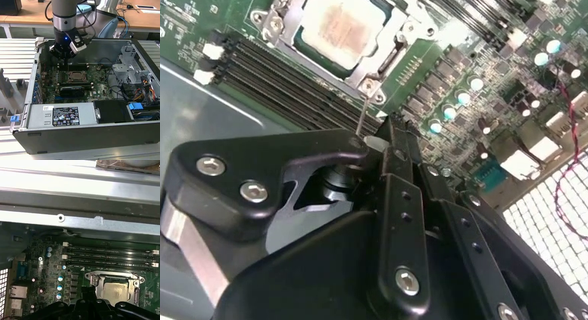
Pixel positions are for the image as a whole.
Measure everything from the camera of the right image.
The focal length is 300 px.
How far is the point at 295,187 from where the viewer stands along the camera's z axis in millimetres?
93

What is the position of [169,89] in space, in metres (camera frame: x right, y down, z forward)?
(-0.133, -0.046, 0.193)

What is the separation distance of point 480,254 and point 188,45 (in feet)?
0.722

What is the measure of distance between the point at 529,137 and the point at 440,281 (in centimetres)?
16.4

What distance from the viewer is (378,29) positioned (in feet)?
0.591

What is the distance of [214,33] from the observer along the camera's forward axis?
178mm

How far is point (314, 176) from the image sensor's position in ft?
0.352

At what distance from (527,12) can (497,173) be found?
11.7 cm

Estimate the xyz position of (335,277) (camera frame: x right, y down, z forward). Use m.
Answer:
(-0.008, 0.025, 0.064)

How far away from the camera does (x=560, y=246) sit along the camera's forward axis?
16.9 cm

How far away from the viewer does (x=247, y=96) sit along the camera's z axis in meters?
0.217

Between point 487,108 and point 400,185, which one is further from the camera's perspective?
point 487,108

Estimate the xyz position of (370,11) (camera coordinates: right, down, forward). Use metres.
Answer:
(-0.002, -0.088, 0.174)

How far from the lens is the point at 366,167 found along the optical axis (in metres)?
0.111

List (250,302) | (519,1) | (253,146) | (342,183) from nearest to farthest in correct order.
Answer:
(250,302) < (253,146) < (342,183) < (519,1)

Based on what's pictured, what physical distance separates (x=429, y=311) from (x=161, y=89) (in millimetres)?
208

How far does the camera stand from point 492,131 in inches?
8.76

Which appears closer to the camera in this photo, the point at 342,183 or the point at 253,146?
the point at 253,146

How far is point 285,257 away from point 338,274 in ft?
0.039

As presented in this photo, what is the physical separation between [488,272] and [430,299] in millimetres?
21

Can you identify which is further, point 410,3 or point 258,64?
point 258,64

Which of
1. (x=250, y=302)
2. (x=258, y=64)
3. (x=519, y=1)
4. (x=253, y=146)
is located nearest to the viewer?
(x=250, y=302)

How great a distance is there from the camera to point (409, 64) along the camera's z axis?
0.198 m
